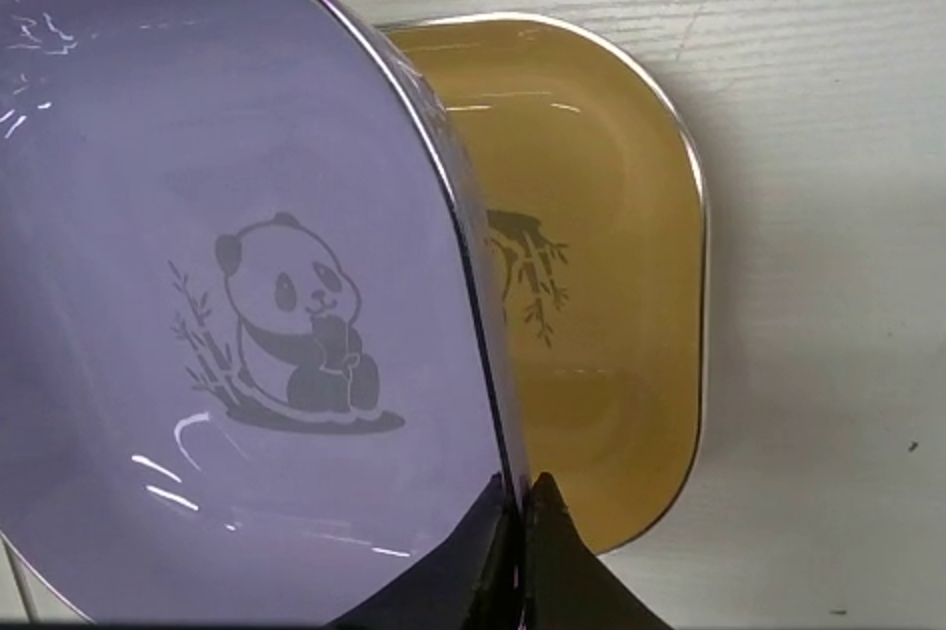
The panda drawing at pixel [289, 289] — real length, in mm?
45 mm.

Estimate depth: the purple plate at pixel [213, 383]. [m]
0.18 m.

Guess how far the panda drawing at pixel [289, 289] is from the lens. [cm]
17 cm.

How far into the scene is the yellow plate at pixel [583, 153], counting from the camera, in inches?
9 in.

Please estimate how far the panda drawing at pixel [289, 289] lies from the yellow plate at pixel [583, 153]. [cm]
9 cm.

